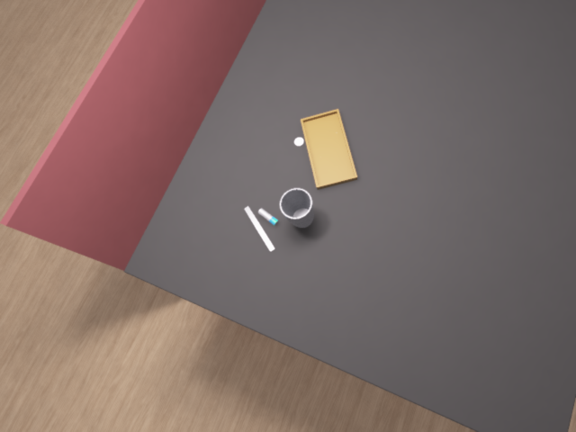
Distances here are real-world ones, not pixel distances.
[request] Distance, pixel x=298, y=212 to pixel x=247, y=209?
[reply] roughly 11.8 cm
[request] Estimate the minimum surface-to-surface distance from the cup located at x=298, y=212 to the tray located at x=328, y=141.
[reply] roughly 4.6 cm
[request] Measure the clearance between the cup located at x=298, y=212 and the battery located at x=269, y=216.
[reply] roughly 2.8 cm
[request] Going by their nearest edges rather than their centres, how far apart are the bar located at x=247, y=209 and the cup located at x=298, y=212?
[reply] roughly 6.4 cm
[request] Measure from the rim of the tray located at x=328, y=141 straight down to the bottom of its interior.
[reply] roughly 1.0 cm
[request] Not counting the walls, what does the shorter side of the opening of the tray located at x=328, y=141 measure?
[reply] roughly 8.4 cm
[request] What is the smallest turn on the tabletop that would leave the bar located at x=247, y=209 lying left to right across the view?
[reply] roughly 59°
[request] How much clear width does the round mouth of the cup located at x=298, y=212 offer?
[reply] roughly 6.2 cm
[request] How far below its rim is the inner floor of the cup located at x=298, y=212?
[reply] roughly 8.9 cm
